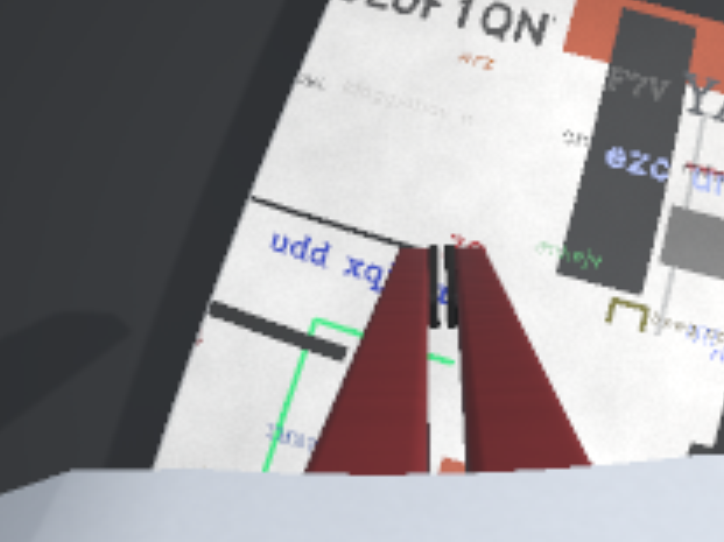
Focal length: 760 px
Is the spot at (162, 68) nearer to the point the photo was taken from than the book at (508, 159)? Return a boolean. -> False
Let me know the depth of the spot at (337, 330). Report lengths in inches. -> ~6.6 in.
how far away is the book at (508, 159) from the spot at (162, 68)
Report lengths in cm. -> ~10.1 cm.
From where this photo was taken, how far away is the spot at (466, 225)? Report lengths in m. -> ~0.167 m.
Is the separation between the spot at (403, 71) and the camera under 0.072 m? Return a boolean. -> False
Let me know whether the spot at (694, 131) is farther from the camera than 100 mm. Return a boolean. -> True
